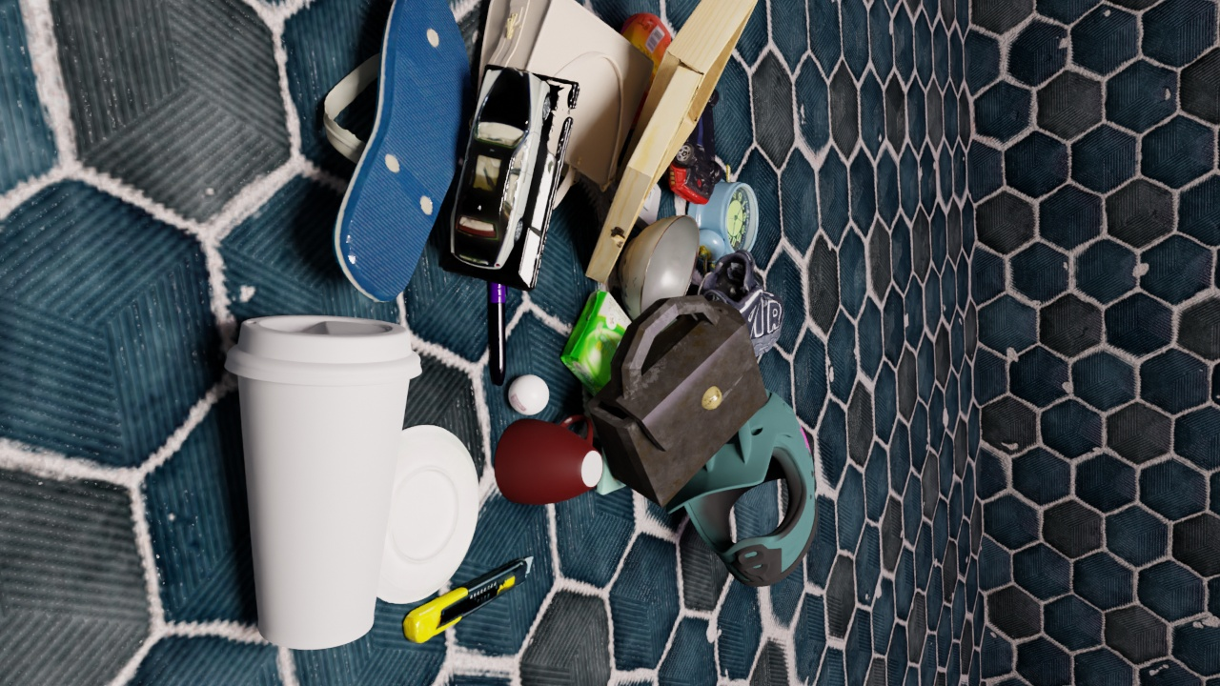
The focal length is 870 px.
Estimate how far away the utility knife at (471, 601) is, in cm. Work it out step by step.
Edges: (403, 634), (531, 556)
Actual size parallel to the image plane ~ 14.3 cm
Size in pixels = sqrt((531 - 403)**2 + (634 - 556)**2) = 150 px
Depth = focal length * actual size / size in pixels = 870 * 14.3 / 150 = 82.9 cm
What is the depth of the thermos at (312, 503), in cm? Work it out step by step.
Edges: (322, 316), (322, 648)
Actual size parallel to the image plane ~ 23.9 cm
Size in pixels = 648 - 316 = 332 px
Depth = focal length * actual size / size in pixels = 870 * 23.9 / 332 = 62.6 cm
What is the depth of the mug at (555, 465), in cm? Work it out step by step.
Edges: (493, 460), (602, 460)
Actual size parallel to the image plane ~ 11.0 cm
Size in pixels = 602 - 493 = 109 px
Depth = focal length * actual size / size in pixels = 870 * 11.0 / 109 = 87.8 cm
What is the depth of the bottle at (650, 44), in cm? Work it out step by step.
Edges: (625, 20), (660, 63)
Actual size parallel to the image plane ~ 6.5 cm
Size in pixels = sqrt((660 - 625)**2 + (63 - 20)**2) = 55 px
Depth = focal length * actual size / size in pixels = 870 * 6.5 / 55 = 102.8 cm
